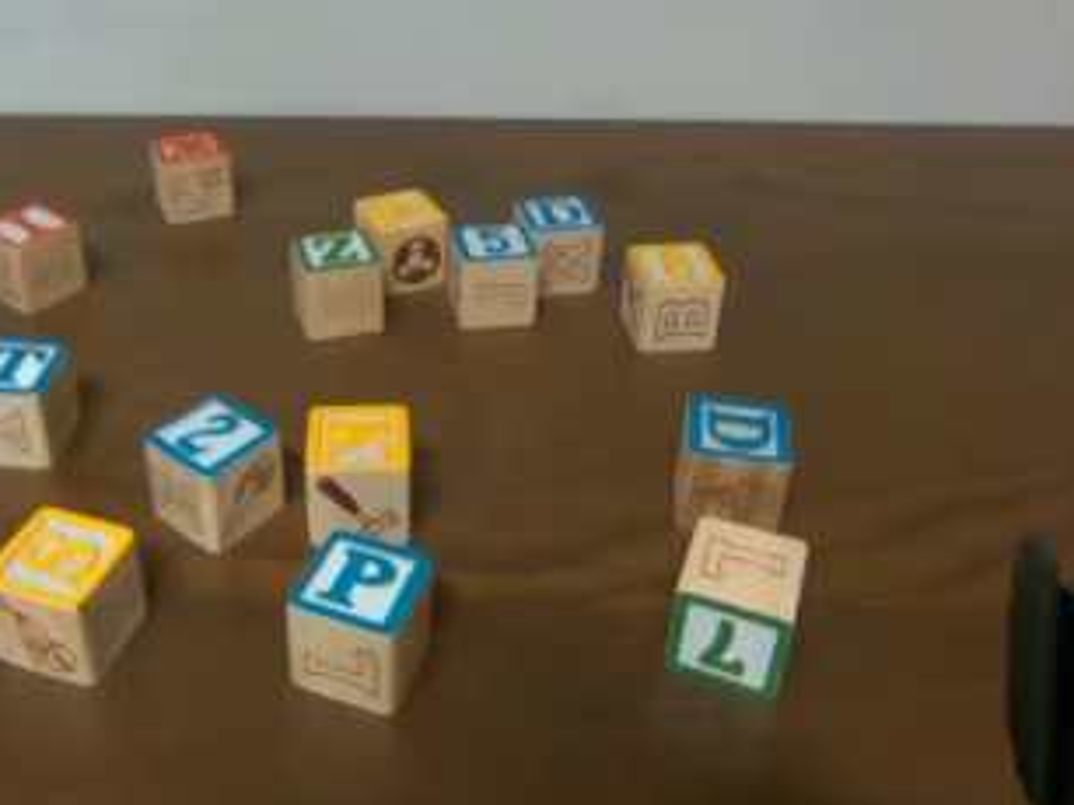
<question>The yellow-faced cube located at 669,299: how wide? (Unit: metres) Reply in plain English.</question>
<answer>Around 0.036 m, I'd say.</answer>
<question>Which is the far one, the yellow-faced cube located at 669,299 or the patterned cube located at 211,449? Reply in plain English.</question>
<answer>The yellow-faced cube lies farther out.</answer>
